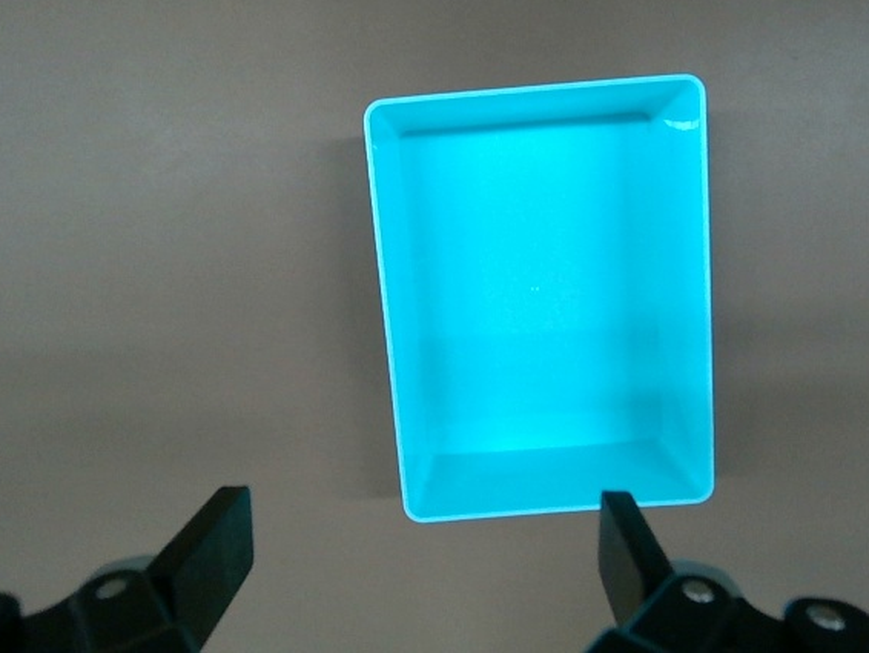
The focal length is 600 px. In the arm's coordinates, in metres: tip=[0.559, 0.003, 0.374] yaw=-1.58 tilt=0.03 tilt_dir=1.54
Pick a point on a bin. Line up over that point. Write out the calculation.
Bin: at (544, 301)
Where the gripper would land: (465, 313)
Gap right in the image ≈ 0.065 m
Gap up in the image ≈ 0.009 m
Image right, in the arm's axes = (cos(yaw), sin(yaw)) = (cos(-1.58), sin(-1.58)) = (-0.009, -1.000)
Image up, in the arm's axes = (-sin(yaw), cos(yaw)) = (1.000, -0.009)
Move = gap right × image right + gap up × image up = 0.065 × (-0.009, -1.000) + 0.009 × (1.000, -0.009) = (0.008, -0.065) m
Target = tip + move = (0.559, 0.003) + (0.008, -0.065) = (0.567, -0.062) m
Length of the move = √(0.008² + (-0.065)²) = 0.065 m
Already lined up (within 0.02 m)? 0.065 ≥ 0.02, so no
